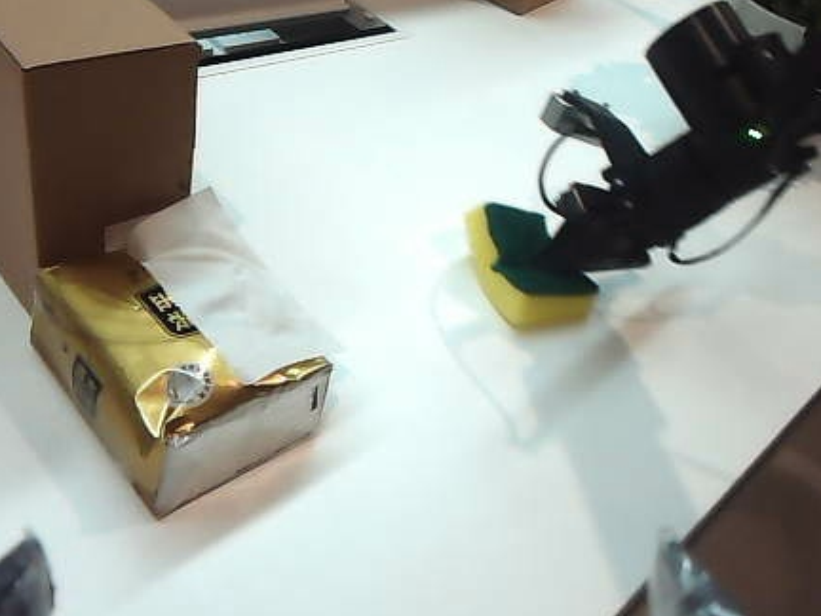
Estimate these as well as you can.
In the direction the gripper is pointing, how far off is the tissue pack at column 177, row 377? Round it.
Still 10 in.
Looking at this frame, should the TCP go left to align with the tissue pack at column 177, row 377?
Yes
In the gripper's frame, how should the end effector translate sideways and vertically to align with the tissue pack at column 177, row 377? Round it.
The gripper should go 5 in to the left and 7 in down.
